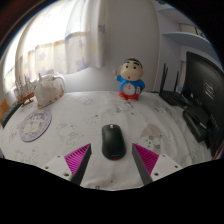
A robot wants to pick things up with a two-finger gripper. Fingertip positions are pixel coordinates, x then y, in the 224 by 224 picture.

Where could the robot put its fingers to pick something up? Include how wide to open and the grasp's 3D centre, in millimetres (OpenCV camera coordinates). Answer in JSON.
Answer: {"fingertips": [[98, 141], [127, 140]], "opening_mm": 87, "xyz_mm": [3, 90, 254]}

